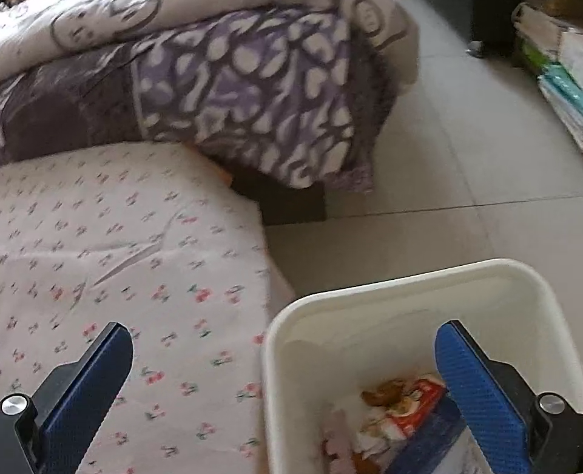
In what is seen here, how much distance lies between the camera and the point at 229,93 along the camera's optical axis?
405 mm

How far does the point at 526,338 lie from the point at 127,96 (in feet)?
1.67

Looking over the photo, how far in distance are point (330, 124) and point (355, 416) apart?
35.5cm

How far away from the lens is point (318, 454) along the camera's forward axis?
379 mm

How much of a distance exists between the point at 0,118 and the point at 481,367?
66.1 centimetres

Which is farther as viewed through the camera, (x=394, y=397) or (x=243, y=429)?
(x=394, y=397)

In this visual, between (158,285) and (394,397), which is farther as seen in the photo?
(394,397)

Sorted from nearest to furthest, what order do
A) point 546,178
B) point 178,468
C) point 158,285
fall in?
point 178,468
point 158,285
point 546,178

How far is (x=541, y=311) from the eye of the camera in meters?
0.24

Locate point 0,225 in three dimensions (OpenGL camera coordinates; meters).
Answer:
(-0.369, 0.011, -0.370)

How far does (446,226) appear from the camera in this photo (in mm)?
600

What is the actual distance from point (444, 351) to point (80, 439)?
102 millimetres

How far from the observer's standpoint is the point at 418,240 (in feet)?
1.94

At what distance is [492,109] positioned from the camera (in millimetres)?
775

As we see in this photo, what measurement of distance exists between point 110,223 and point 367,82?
0.35m

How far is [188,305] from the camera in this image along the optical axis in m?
0.28

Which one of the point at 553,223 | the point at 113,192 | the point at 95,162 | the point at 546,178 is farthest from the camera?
the point at 546,178

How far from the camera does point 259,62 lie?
389mm

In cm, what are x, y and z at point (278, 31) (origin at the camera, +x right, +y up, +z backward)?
(-1.5, 23.6, -38.6)

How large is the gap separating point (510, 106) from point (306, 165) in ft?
2.23

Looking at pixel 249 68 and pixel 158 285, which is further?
pixel 249 68

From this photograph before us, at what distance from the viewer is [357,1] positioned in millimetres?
410

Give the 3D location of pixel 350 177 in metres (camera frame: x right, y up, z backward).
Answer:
(0.073, 0.074, -0.458)
